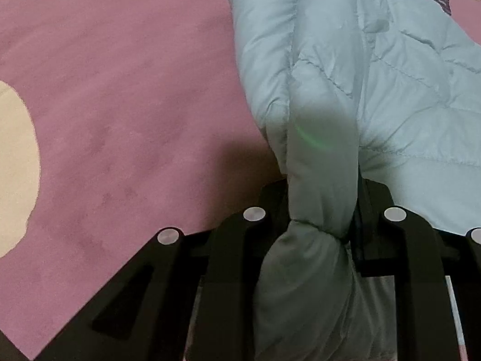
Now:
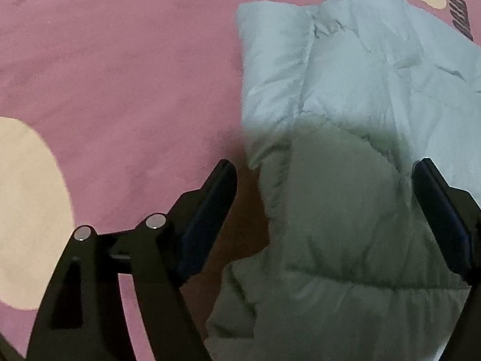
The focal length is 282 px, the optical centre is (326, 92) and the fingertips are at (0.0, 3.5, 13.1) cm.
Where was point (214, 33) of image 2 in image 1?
[192, 5]
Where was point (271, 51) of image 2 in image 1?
[262, 9]
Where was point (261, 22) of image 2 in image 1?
out of view
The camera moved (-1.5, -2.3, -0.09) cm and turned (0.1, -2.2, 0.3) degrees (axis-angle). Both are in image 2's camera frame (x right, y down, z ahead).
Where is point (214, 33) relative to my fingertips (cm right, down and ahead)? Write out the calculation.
In image 1: (192, 5)
Lens distortion: too large to triangulate
Depth ≈ 19.6 cm
Right of the camera ≈ -8.4 cm
Down from the camera ≈ -4.5 cm
From the fingertips = (right, down, depth) - fingertips = (-8.4, -4.5, 19.6) - (0.0, 3.5, 13.1) = (-8.4, -8.0, 6.5) cm
Between the fingers? no
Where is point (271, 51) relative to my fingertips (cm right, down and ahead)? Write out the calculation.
In image 1: (262, 9)
Lens distortion: too large to triangulate
Depth ≈ 15.8 cm
Right of the camera ≈ -3.2 cm
Down from the camera ≈ -2.4 cm
From the fingertips = (right, down, depth) - fingertips = (-3.2, -2.4, 15.8) - (0.0, 3.5, 13.1) = (-3.2, -5.9, 2.7) cm
Between the fingers? no
